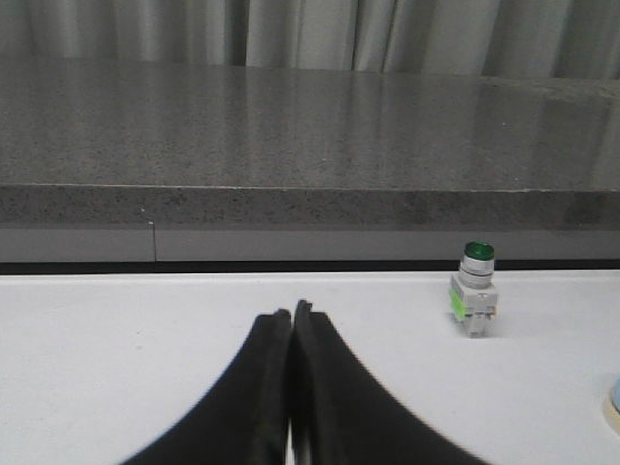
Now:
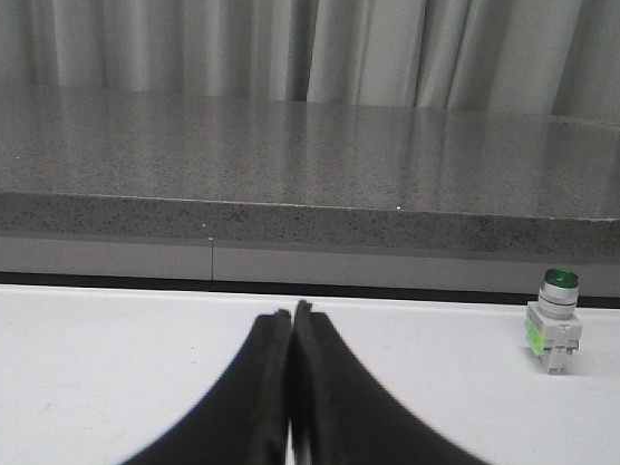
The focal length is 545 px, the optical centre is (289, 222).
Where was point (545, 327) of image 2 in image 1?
[466, 296]
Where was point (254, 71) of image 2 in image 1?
[190, 35]
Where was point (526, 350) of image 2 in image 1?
[450, 315]
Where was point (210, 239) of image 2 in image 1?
[150, 223]
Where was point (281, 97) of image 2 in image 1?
[219, 61]
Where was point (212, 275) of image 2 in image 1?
[154, 257]
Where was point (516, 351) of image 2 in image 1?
[442, 317]
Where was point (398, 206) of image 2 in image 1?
[332, 184]
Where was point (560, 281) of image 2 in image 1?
[478, 254]
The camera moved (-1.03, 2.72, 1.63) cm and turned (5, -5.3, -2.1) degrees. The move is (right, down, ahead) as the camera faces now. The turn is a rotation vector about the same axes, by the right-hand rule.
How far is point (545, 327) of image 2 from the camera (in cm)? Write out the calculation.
Same point in image 1: (466, 296)
Lens distortion: small
With the camera's turn undone = (466, 296) rotated by (-5, 5.3, 2.1) degrees = (523, 357)
Shift in y = 357 - 327 = 30 px
Pixels from centre = 357 - 222 = 135 px
Depth = (focal length * move down - pixels from centre * move ahead) / shift = (545 * 2.72 - 135 * 1.63) / 30 = (1482.4 - 220.05) / 30 = 1262.35 / 30 = 42.1 cm
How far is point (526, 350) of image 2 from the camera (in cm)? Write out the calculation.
Same point in image 1: (450, 315)
Lens distortion: small
With the camera's turn undone = (450, 315) rotated by (-5, 5.3, 2.1) degrees = (506, 376)
Shift in y = 376 - 350 = 26 px
Pixels from centre = 376 - 222 = 154 px
Depth = (focal length * move down - pixels from centre * move ahead) / shift = (545 * 2.72 - 154 * 1.63) / 26 = (1482.4 - 251.02) / 26 = 1231.38 / 26 = 47.4 cm
